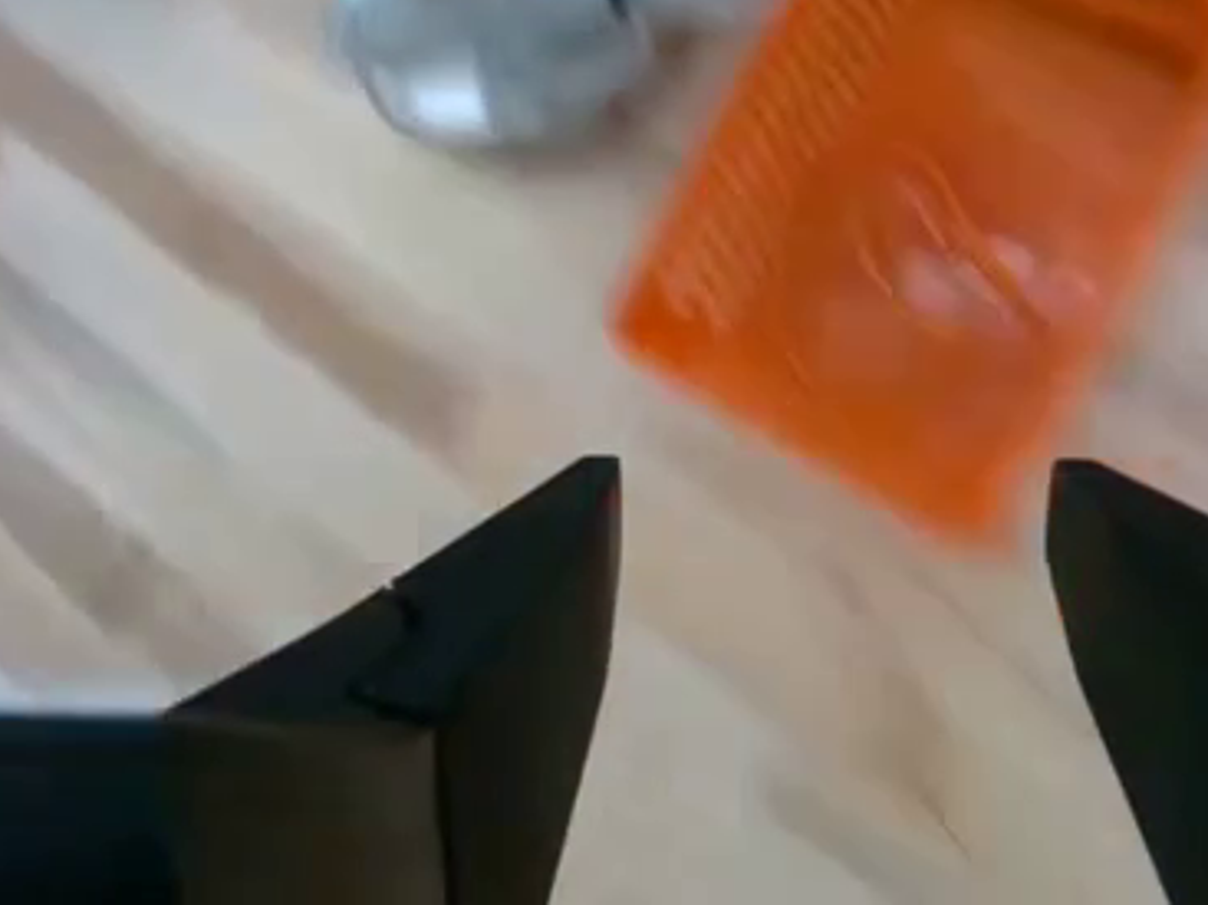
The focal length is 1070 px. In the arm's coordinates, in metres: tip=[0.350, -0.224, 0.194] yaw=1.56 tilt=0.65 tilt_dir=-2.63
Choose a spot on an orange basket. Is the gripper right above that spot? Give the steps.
Orange basket: at (966, 143)
Where the gripper would land: (1009, 515)
Error right in the picture ≈ -0.012 m
Error up in the picture ≈ 0.108 m
Picture right, in the arm's axes = (cos(yaw), sin(yaw)) = (cos(1.56), sin(1.56)) = (0.011, 1.000)
Picture up, in the arm's axes = (-sin(yaw), cos(yaw)) = (-1.000, 0.011)
Move = error right × picture right + error up × picture up = -0.012 × (0.011, 1.000) + 0.108 × (-1.000, 0.011) = (-0.108, -0.011) m
Target = tip + move = (0.350, -0.224) + (-0.108, -0.011) = (0.242, -0.235) m
Distance to move = √((-0.108)² + (-0.011)²) = 0.109 m
Lined up (within 0.02 m)? 0.109 ≥ 0.02, so no
